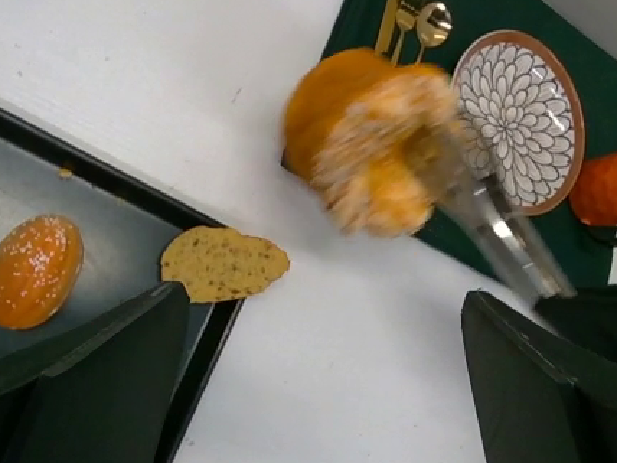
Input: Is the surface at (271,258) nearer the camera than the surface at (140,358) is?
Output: no
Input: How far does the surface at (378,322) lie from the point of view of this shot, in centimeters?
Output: 56.0
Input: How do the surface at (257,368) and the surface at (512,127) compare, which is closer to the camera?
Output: surface at (257,368)
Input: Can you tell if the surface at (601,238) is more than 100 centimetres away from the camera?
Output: no
